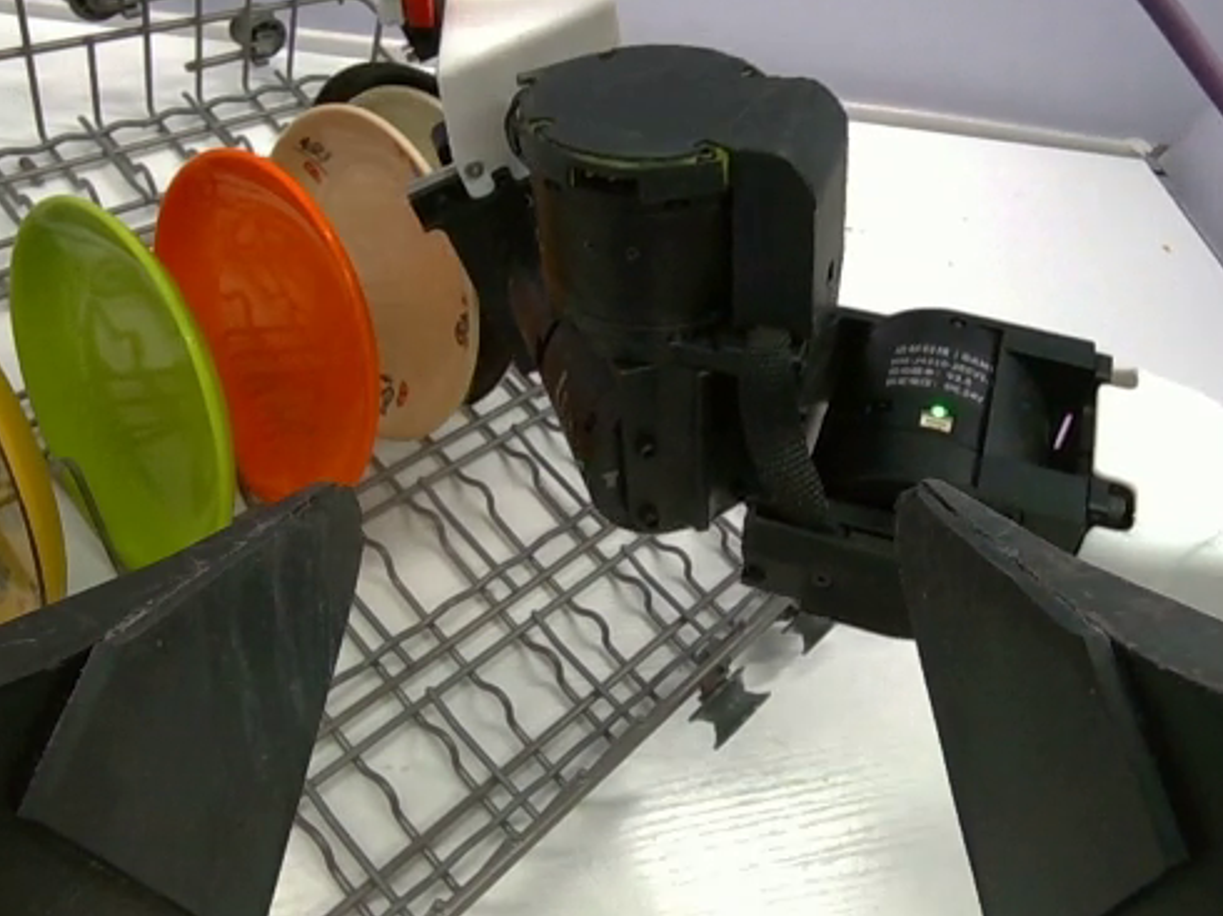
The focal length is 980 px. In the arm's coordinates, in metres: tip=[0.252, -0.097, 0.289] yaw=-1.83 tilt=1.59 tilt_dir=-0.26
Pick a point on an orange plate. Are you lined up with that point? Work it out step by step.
Orange plate: at (255, 258)
Where the gripper would land if it went straight down: (413, 902)
Gap right in the picture ≈ -0.106 m
Gap up in the picture ≈ 0.208 m
Picture right, in the arm's axes = (cos(yaw), sin(yaw)) = (cos(-1.83), sin(-1.83)) = (-0.256, -0.967)
Picture up, in the arm's axes = (-sin(yaw), cos(yaw)) = (0.967, -0.256)
Move = gap right × picture right + gap up × picture up = -0.106 × (-0.256, -0.967) + 0.208 × (0.967, -0.256) = (0.228, 0.049) m
New position = tip + move = (0.252, -0.097) + (0.228, 0.049) = (0.480, -0.048) m
Length of the move = √(0.228² + 0.049²) = 0.233 m
Lined up (within 0.02 m)? 0.233 ≥ 0.02, so no
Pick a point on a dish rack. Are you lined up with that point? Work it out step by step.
Dish rack: at (522, 640)
Where the gripper would land if it went straight down: (413, 902)
Gap right in the picture ≈ 0.032 m
Gap up in the picture ≈ 0.109 m
Picture right, in the arm's axes = (cos(yaw), sin(yaw)) = (cos(-1.83), sin(-1.83)) = (-0.256, -0.967)
Picture up, in the arm's axes = (-sin(yaw), cos(yaw)) = (0.967, -0.256)
Move = gap right × picture right + gap up × picture up = 0.032 × (-0.256, -0.967) + 0.109 × (0.967, -0.256) = (0.097, -0.059) m
New position = tip + move = (0.252, -0.097) + (0.097, -0.059) = (0.349, -0.156) m
Length of the move = √(0.097² + (-0.059)²) = 0.114 m
Lined up (within 0.02 m)? 0.114 ≥ 0.02, so no
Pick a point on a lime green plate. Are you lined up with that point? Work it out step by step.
Lime green plate: at (123, 388)
Where the gripper would land if it went straight down: (413, 902)
Gap right in the picture ≈ -0.141 m
Gap up in the picture ≈ 0.156 m
Picture right, in the arm's axes = (cos(yaw), sin(yaw)) = (cos(-1.83), sin(-1.83)) = (-0.256, -0.967)
Picture up, in the arm's axes = (-sin(yaw), cos(yaw)) = (0.967, -0.256)
Move = gap right × picture right + gap up × picture up = -0.141 × (-0.256, -0.967) + 0.156 × (0.967, -0.256) = (0.187, 0.096) m
New position = tip + move = (0.252, -0.097) + (0.187, 0.096) = (0.439, -0.001) m
Length of the move = √(0.187² + 0.096²) = 0.210 m
Lined up (within 0.02 m)? 0.210 ≥ 0.02, so no
